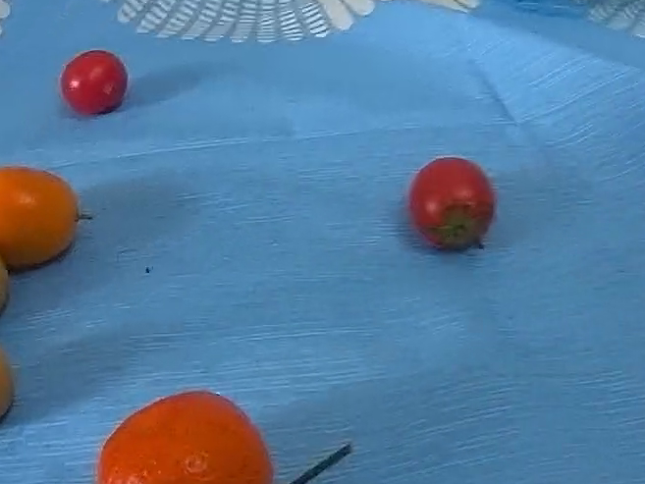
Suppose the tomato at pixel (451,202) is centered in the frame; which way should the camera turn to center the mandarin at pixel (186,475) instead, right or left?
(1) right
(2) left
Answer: 2
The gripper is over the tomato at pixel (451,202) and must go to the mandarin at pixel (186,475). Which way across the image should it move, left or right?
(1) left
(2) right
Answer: 1
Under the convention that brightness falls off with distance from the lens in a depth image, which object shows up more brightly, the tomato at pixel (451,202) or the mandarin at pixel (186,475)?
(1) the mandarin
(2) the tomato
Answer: 1
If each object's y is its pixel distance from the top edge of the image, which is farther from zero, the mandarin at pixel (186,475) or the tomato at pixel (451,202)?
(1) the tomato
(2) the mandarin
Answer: 2
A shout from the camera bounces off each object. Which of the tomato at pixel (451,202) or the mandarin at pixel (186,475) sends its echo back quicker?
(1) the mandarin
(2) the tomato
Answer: 1
